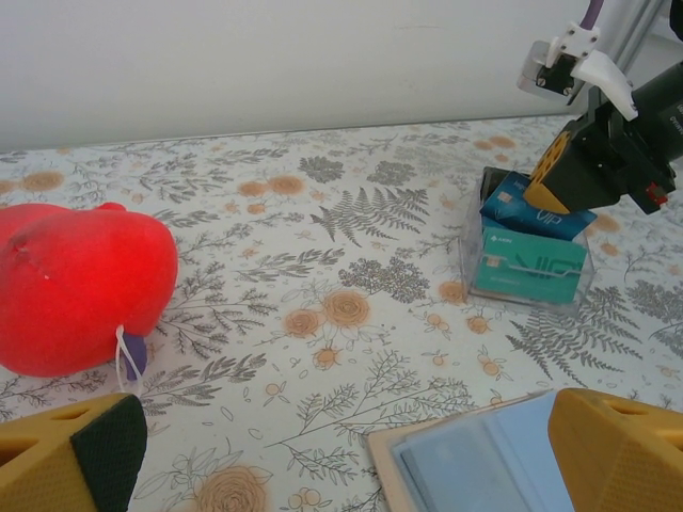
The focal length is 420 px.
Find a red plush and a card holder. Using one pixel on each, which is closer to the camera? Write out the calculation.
Red plush: pixel (75, 289), depth ≈ 24.2 cm
Card holder: pixel (470, 469), depth ≈ 27.3 cm
Compare the depths: 24.2 < 27.3
Answer: red plush
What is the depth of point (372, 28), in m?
0.600
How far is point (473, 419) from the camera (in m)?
0.295
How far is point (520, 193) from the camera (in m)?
0.375
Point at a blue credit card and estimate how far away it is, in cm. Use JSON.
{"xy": [523, 208], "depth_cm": 37.9}
